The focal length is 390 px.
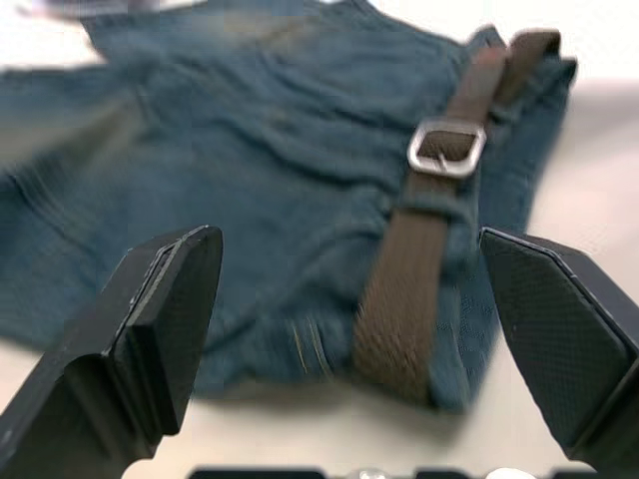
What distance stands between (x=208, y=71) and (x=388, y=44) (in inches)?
7.79

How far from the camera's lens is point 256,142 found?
11.90 inches

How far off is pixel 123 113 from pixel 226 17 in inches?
8.84

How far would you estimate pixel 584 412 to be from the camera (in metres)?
0.065

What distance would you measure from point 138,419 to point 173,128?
0.290m

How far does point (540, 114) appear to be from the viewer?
300 millimetres

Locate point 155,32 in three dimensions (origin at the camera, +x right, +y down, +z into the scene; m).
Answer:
(-0.185, -0.233, 0.441)

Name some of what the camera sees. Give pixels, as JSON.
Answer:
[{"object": "buckle", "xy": [445, 148]}]

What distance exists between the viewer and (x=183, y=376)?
0.071 metres

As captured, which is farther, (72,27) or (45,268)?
(72,27)

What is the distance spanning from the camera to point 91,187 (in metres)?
0.273

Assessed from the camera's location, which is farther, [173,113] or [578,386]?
[173,113]

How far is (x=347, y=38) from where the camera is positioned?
43.1 cm

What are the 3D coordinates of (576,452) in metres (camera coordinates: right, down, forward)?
(0.045, 0.037, 0.068)

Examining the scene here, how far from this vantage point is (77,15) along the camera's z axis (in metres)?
0.504

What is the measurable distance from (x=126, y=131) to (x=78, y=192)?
6.8cm

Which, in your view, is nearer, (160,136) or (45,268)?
(45,268)

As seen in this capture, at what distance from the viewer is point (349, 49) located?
413 mm
